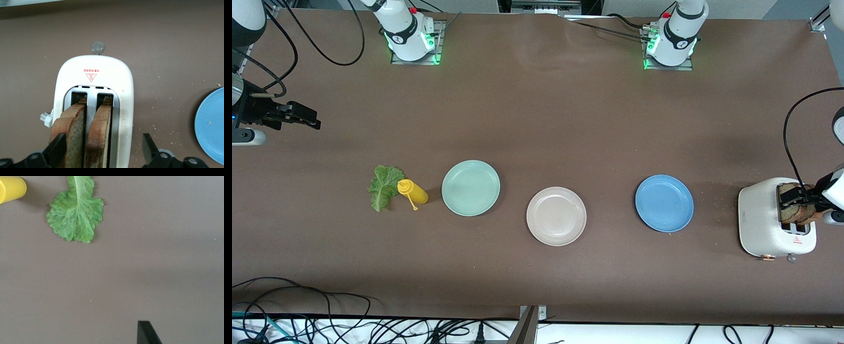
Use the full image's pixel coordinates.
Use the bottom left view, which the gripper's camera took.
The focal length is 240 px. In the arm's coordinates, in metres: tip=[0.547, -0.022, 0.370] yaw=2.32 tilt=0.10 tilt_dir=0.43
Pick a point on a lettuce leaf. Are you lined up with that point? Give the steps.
Lettuce leaf: pixel (76, 211)
Spot straight below the gripper: (84, 232)
Gap right in the image ≈ -0.016 m
Gap up in the image ≈ 0.048 m
Image right, in the arm's axes = (cos(yaw), sin(yaw)) = (cos(2.32), sin(2.32)) = (-0.681, 0.732)
Image up, in the arm's axes = (-sin(yaw), cos(yaw)) = (-0.732, -0.681)
Move = gap right × image right + gap up × image up = -0.016 × (-0.681, 0.732) + 0.048 × (-0.732, -0.681) = (-0.024, -0.044) m
New position = tip + move = (0.547, -0.022) + (-0.024, -0.044) = (0.523, -0.066) m
Length of the move = √((-0.024)² + (-0.044)²) = 0.050 m
Lined up (within 0.02 m)? 0.050 ≥ 0.02, so no
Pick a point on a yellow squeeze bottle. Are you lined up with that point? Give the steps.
Yellow squeeze bottle: pixel (1, 189)
Spot straight below the gripper: (84, 232)
Gap right in the image ≈ -0.126 m
Gap up in the image ≈ 0.092 m
Image right, in the arm's axes = (cos(yaw), sin(yaw)) = (cos(2.32), sin(2.32)) = (-0.681, 0.732)
Image up, in the arm's axes = (-sin(yaw), cos(yaw)) = (-0.732, -0.681)
Move = gap right × image right + gap up × image up = -0.126 × (-0.681, 0.732) + 0.092 × (-0.732, -0.681) = (0.018, -0.155) m
New position = tip + move = (0.547, -0.022) + (0.018, -0.155) = (0.565, -0.177) m
Length of the move = √(0.018² + (-0.155)²) = 0.156 m
Lined up (within 0.02 m)? 0.156 ≥ 0.02, so no
